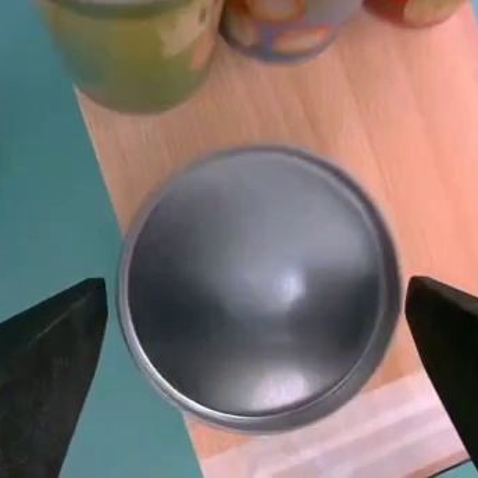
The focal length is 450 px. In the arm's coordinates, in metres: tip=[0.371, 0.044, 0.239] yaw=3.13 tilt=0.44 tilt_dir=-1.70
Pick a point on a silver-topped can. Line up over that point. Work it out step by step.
Silver-topped can: pixel (256, 298)
Going straight down, the gripper lands at: (260, 297)
Error right in the picture ≈ -0.001 m
Error up in the picture ≈ 0.000 m
Picture right, in the arm's axes = (cos(yaw), sin(yaw)) = (cos(3.13), sin(3.13)) = (-1.000, 0.012)
Picture up, in the arm's axes = (-sin(yaw), cos(yaw)) = (-0.012, -1.000)
Move = error right · picture right + error up · picture up = -0.001 · (-1.000, 0.012) + 0.000 · (-0.012, -1.000) = (0.001, 0.000) m
Goal = tip + move = (0.371, 0.044) + (0.001, 0.000) = (0.372, 0.044) m
Length of the move = √(0.001² + 0.000²) = 0.001 m
Lined up to begin with (within 0.02 m)? 0.001 < 0.02, so yes
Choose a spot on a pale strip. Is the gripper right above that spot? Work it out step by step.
Pale strip: pixel (367, 443)
Going straight down, the gripper lands at: (260, 297)
Error right in the picture ≈ 0.061 m
Error up in the picture ≈ -0.075 m
Picture right, in the arm's axes = (cos(yaw), sin(yaw)) = (cos(3.13), sin(3.13)) = (-1.000, 0.012)
Picture up, in the arm's axes = (-sin(yaw), cos(yaw)) = (-0.012, -1.000)
Move = error right · picture right + error up · picture up = 0.061 · (-1.000, 0.012) + (-0.075) · (-0.012, -1.000) = (-0.060, 0.076) m
Goal = tip + move = (0.371, 0.044) + (-0.060, 0.076) = (0.311, 0.120) m
Length of the move = √((-0.060)² + 0.076²) = 0.097 m
Lined up (within 0.02 m)? 0.097 ≥ 0.02, so no
